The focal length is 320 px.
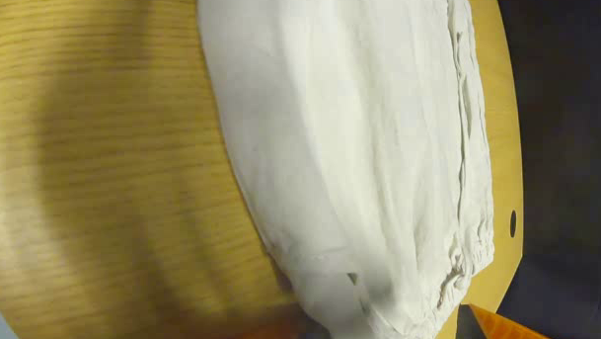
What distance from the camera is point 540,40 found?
459mm

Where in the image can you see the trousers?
[337,58]

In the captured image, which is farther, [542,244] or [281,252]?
[542,244]

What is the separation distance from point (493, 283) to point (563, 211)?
0.317 meters

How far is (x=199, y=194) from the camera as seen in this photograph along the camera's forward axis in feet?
0.356

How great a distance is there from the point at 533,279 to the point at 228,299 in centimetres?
77.2

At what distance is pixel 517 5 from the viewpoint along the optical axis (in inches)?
18.85

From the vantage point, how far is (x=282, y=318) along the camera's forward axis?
0.420 feet

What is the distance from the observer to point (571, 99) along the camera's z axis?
433mm

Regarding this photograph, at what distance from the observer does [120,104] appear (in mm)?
90

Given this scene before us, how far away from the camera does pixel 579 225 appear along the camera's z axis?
466mm

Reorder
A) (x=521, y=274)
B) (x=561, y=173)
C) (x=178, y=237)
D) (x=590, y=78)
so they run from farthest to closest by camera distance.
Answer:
(x=521, y=274) → (x=561, y=173) → (x=590, y=78) → (x=178, y=237)

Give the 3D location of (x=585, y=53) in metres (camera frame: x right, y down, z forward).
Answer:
(0.517, -0.266, 0.379)

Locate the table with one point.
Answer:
[79, 108]

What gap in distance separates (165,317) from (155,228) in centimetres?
3.6

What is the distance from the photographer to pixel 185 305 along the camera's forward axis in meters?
0.101

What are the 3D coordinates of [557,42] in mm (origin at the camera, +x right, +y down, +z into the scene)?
(485, -301, 427)

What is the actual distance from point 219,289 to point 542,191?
695mm
